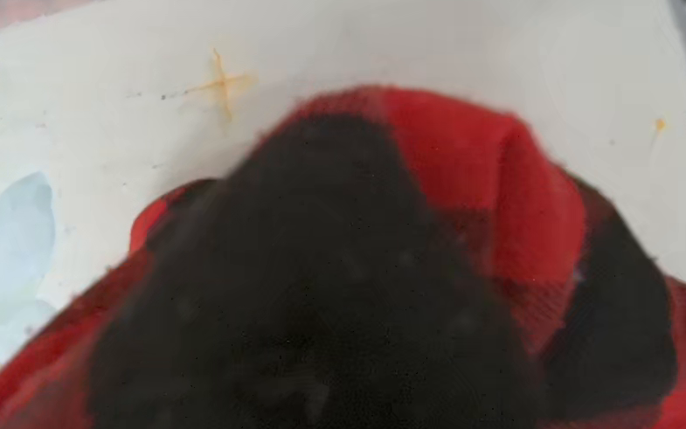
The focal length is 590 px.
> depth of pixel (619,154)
~256 millimetres
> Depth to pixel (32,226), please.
~253 millimetres
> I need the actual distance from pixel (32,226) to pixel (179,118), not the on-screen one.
~77 millimetres
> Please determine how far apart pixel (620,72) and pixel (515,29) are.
~49 millimetres
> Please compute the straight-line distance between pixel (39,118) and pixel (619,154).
~255 millimetres
